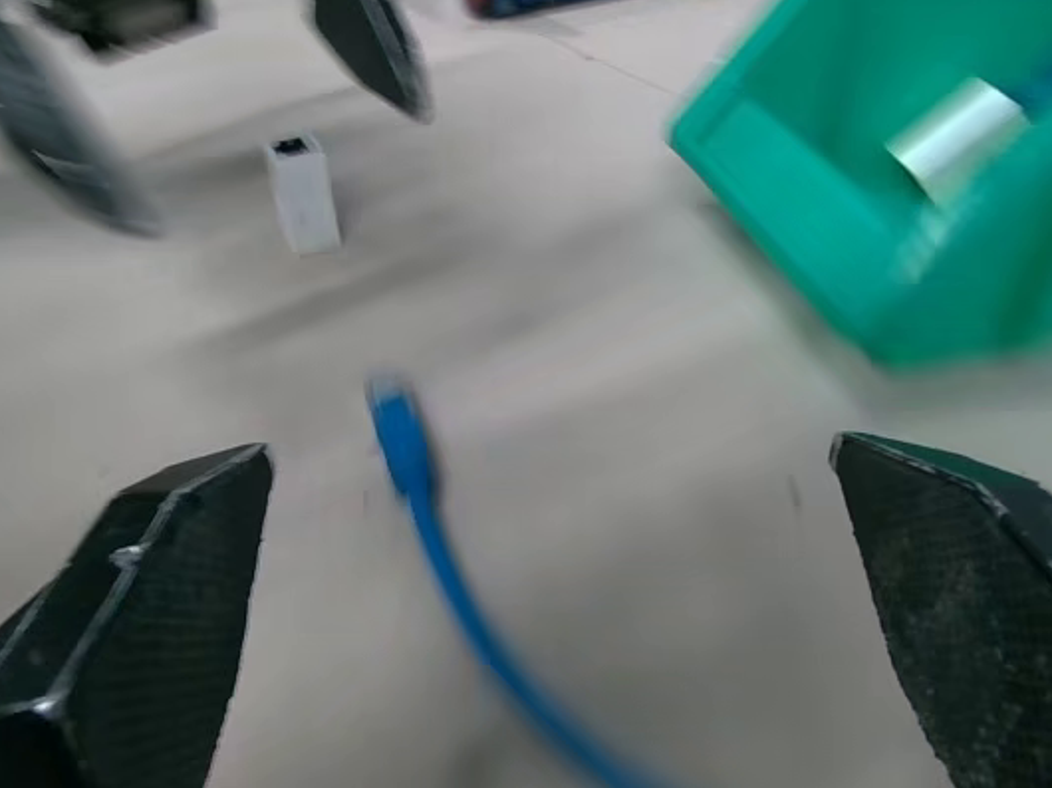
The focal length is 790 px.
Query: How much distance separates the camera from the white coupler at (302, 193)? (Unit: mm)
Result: 254 millimetres or so.
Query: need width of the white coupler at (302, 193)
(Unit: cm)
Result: Around 1.9 centimetres across.
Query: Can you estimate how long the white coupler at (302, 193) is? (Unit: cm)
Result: It measures roughly 3.8 centimetres.
